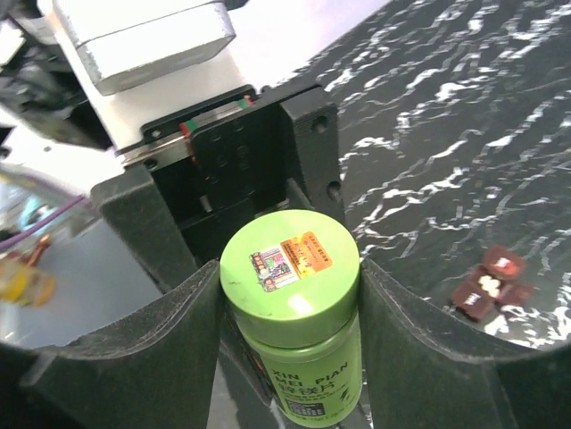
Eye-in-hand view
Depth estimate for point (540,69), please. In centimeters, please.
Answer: 54.5
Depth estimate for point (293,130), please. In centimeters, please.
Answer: 15.6
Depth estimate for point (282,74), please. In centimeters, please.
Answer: 77.5
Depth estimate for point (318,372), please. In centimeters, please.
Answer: 14.3
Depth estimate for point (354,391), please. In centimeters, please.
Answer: 17.8
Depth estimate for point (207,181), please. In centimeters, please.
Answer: 17.0
